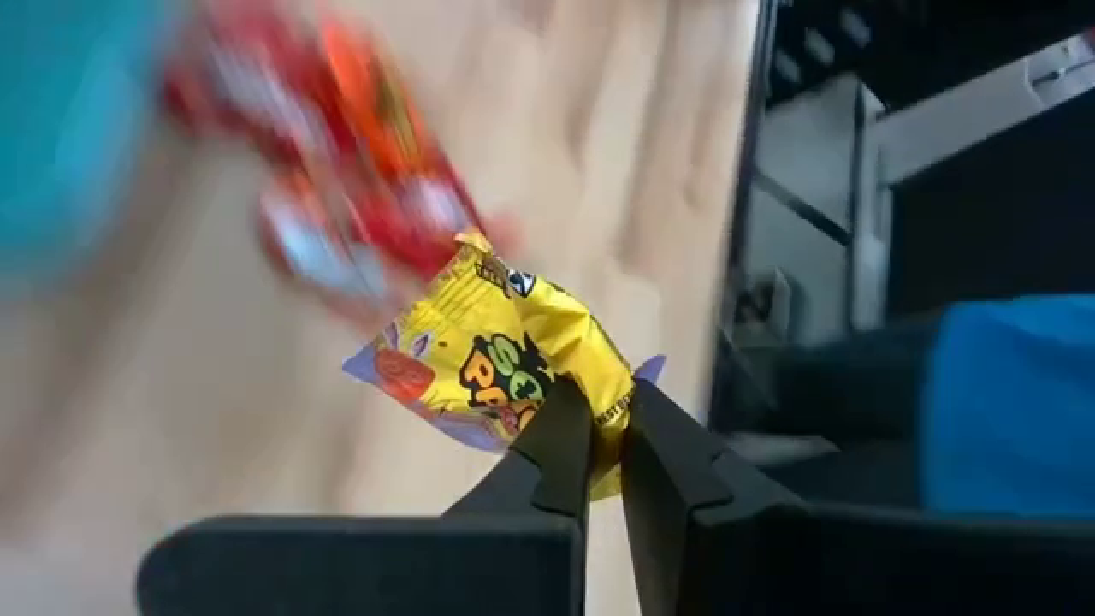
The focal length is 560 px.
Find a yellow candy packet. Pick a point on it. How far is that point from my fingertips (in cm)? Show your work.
Where the fingertips would meet: pixel (602, 409), depth ≈ 11.0 cm
Yellow candy packet: pixel (469, 356), depth ≈ 10.8 cm
Ahead = object depth - fingertip depth = 10.8 - 11.0 = -0.2 cm
Right of the fingertips ≈ -2.6 cm
Down from the fingertips ≈ -1.1 cm
Total distance = sqrt(ahead^2 + right^2 + down^2) = sqrt((-0.2)^2 + (-2.6)^2 + (-1.1)^2) = 2.8 cm
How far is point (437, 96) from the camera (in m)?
0.302
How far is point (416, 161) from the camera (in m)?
0.274
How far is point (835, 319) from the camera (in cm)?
195.7
